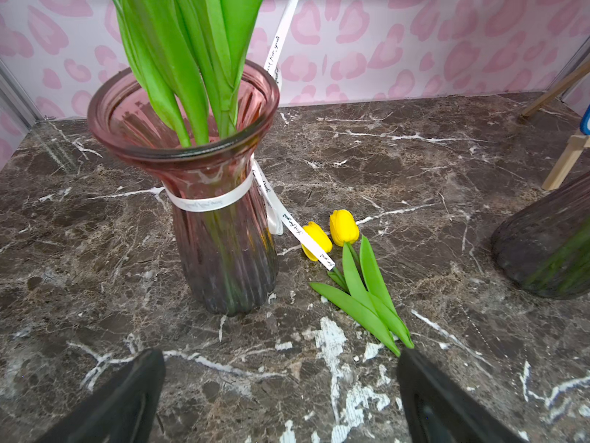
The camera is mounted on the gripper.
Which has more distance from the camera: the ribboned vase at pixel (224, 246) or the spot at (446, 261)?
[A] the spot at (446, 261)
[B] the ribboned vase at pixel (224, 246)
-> A
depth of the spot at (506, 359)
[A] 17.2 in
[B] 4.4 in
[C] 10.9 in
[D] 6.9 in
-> C
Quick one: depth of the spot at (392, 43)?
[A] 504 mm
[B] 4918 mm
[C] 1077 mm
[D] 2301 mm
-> A
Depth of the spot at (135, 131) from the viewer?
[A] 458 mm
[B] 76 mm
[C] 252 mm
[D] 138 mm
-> D
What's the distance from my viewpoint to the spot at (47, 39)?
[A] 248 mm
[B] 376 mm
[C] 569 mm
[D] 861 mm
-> B
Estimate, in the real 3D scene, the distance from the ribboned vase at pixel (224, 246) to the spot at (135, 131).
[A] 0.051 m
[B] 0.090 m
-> B
